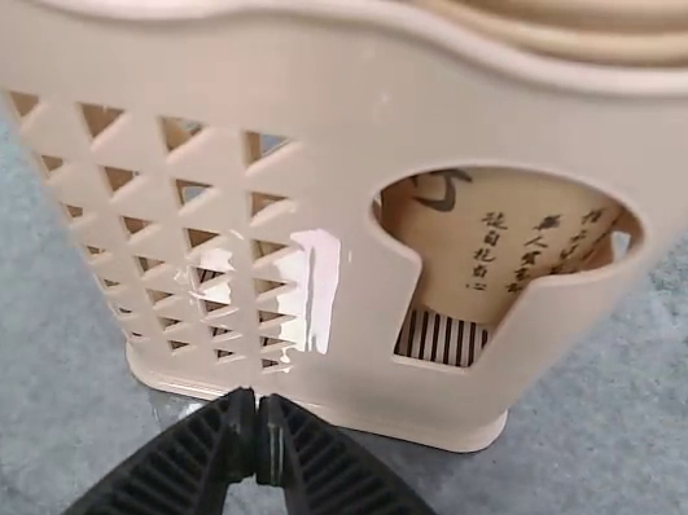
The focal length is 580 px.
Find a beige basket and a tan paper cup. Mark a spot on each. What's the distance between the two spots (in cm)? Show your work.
Beige basket: at (242, 259), depth ≈ 13.9 cm
Tan paper cup: at (490, 229), depth ≈ 11.7 cm
Difference in the image plane ≈ 5.2 cm
Depth difference = 13.9 - 11.7 = 2.2 cm
Distance = √(difference in the image plane² + depth difference²) = √(5.2² + 2.2²) = 5.6 cm
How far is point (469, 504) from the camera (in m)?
0.20
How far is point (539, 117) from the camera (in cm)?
8.7
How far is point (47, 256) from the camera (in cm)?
25.2
